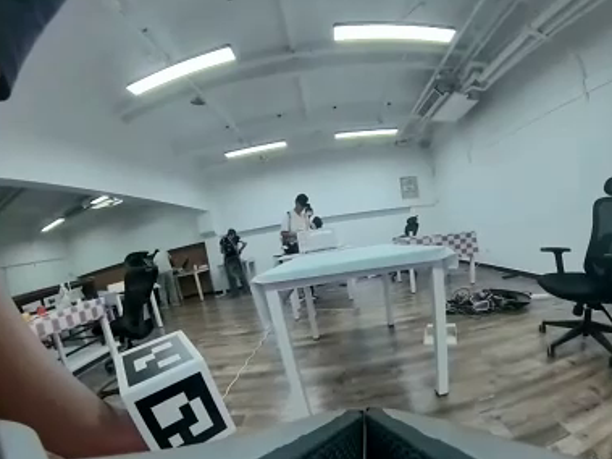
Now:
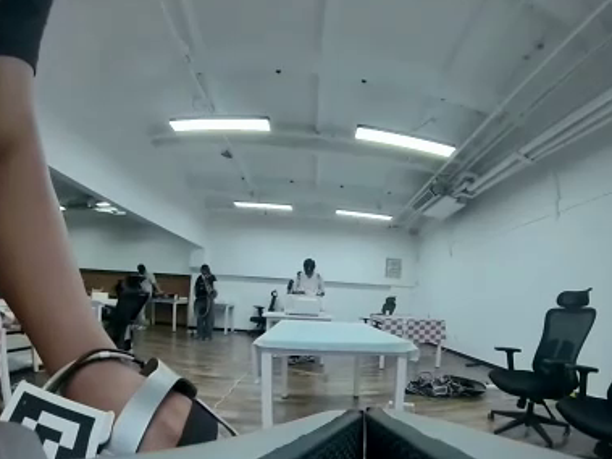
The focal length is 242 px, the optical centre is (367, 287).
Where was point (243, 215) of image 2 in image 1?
[239, 167]
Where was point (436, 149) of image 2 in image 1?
[433, 35]
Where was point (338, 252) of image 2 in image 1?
[347, 182]
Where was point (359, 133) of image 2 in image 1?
[338, 34]
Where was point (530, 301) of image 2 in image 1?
[569, 199]
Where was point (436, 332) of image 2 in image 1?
[467, 245]
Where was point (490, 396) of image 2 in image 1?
[537, 307]
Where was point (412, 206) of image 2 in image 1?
[418, 112]
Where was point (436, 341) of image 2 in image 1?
[468, 256]
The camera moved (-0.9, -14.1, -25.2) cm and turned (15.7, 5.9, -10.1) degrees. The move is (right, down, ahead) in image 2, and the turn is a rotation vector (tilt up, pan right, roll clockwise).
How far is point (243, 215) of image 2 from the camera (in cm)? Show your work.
Same point in image 1: (239, 167)
Lens distortion: too large to triangulate
Estimated depth ~ 541.9 cm
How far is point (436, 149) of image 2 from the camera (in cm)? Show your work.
Same point in image 1: (433, 35)
Lens distortion: too large to triangulate
Estimated depth ~ 261.9 cm
